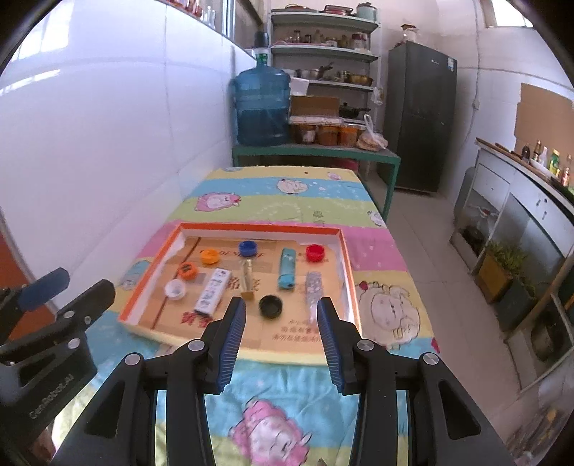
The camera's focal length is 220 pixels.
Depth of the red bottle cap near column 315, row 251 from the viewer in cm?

Judging by eye, the red bottle cap near column 315, row 251 is 37.0 centimetres from the camera.

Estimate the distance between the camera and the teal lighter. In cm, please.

The teal lighter appears at a camera distance of 29.9 centimetres.

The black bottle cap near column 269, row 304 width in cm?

The real width of the black bottle cap near column 269, row 304 is roughly 2.9 centimetres.

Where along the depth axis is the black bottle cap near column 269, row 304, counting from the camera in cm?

The distance between the lens and the black bottle cap near column 269, row 304 is 27.6 centimetres.

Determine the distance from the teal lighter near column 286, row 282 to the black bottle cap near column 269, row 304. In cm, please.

From the teal lighter near column 286, row 282 to the black bottle cap near column 269, row 304 it is 4.0 centimetres.

